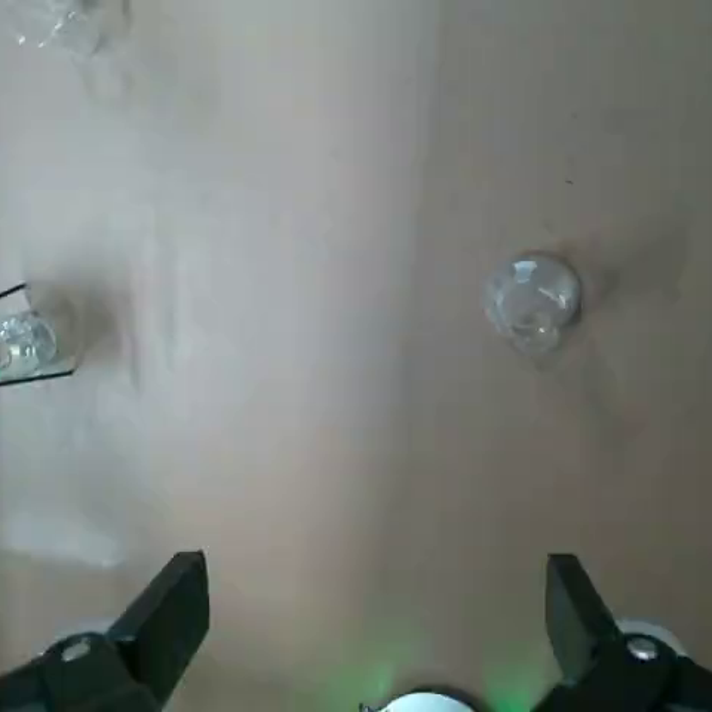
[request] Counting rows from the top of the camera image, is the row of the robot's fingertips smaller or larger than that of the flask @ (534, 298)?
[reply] larger
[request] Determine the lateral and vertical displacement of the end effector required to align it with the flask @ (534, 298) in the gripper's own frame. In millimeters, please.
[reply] right: 127, up: 65
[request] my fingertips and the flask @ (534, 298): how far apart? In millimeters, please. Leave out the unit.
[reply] 445
